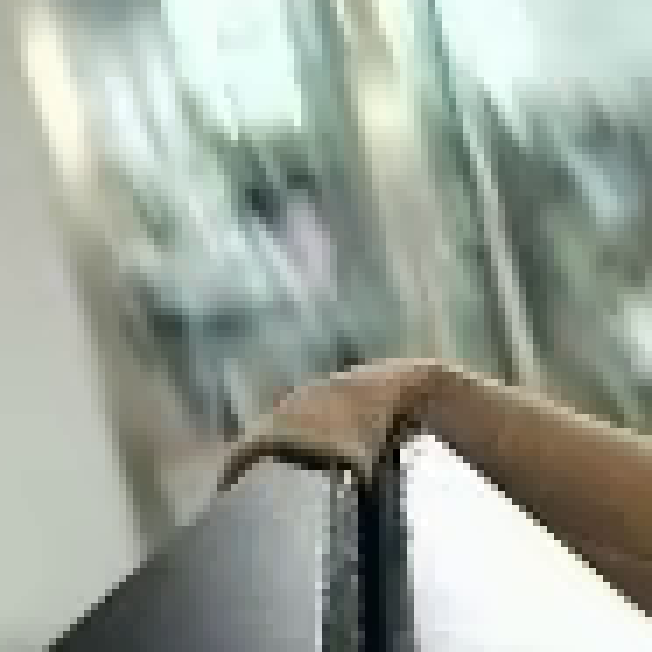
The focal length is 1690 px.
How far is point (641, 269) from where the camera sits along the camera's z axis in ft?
10.69

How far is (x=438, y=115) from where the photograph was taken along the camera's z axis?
3169 mm

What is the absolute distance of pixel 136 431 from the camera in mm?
3164

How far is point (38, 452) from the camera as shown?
3.10m

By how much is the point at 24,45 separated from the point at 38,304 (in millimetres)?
477

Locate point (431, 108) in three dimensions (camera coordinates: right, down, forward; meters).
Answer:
(0.199, -0.411, 3.164)

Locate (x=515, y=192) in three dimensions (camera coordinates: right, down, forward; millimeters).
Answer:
(363, -256, 3220)

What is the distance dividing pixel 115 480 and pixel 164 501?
0.10m

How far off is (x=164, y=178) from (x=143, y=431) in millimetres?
472

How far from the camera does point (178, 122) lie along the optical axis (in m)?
3.16

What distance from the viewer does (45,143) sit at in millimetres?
3097

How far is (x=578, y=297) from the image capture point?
3.24 meters

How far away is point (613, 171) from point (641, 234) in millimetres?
135

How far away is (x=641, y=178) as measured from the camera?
128.46 inches

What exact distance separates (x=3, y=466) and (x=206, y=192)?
2.039ft

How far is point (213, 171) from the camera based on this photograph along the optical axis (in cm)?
316.8

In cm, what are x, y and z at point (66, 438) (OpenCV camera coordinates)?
(-47.3, 20.4, 312.2)

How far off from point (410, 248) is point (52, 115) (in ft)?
2.31
